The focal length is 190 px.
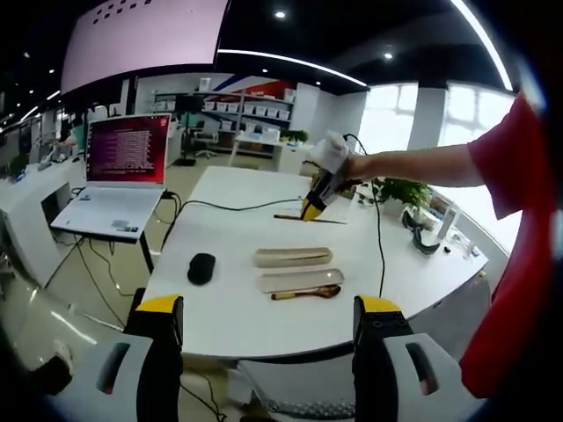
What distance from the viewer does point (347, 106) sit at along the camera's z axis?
16.424ft

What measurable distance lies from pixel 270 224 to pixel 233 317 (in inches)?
15.91

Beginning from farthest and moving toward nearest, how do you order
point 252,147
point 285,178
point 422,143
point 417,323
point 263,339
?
point 252,147 > point 422,143 > point 285,178 > point 417,323 > point 263,339

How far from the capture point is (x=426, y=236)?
2.852 feet

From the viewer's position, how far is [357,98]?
442.4 centimetres

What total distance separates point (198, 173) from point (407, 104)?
4517mm

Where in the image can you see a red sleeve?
(510, 158)

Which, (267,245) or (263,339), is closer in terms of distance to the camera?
(263,339)

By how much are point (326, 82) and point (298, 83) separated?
971mm

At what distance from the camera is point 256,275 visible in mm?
456

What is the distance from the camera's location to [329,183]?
0.378 meters

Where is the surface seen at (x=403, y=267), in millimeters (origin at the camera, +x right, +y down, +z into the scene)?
(495, 213, 575)

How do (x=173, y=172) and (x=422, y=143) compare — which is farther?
(x=173, y=172)

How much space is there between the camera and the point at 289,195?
3.226ft

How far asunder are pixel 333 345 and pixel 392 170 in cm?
38.4

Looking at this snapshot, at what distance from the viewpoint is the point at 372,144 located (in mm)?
3855

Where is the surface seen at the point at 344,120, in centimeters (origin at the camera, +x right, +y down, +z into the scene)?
(221.4, -299.1, 517.3)

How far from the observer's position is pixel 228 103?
199.47 inches
